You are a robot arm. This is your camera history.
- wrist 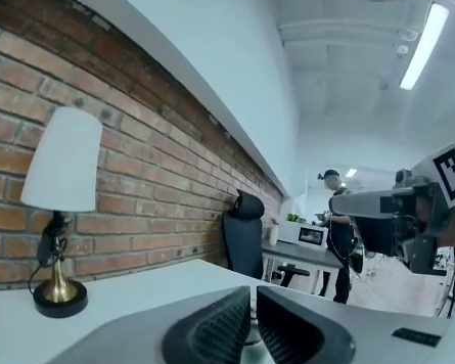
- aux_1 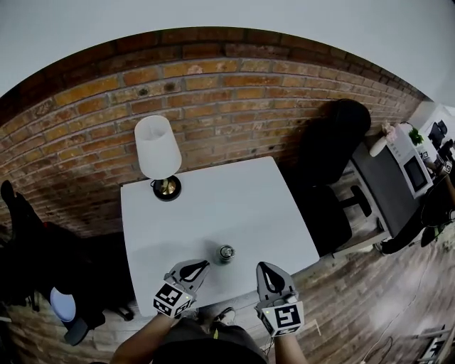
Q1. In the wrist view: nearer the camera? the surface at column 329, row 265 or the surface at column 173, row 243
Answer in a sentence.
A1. The surface at column 173, row 243 is closest.

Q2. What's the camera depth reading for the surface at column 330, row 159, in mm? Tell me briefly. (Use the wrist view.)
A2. About 2324 mm from the camera.

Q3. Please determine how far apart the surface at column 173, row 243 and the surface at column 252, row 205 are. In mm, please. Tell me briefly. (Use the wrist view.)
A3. 547 mm

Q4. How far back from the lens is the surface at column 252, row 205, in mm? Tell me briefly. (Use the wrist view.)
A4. About 982 mm.

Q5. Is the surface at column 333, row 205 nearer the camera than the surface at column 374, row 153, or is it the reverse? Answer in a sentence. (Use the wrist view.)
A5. That's the surface at column 333, row 205.

